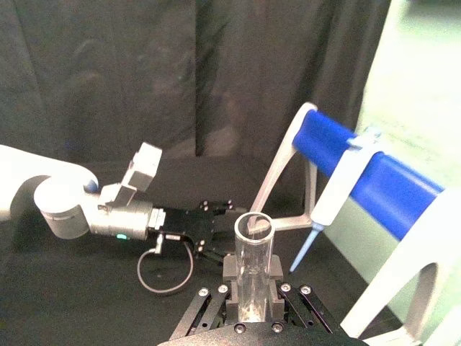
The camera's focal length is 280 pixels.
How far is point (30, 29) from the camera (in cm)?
59.7
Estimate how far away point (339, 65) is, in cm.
78.5
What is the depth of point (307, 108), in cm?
48.5
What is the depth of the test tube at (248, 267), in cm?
15.3
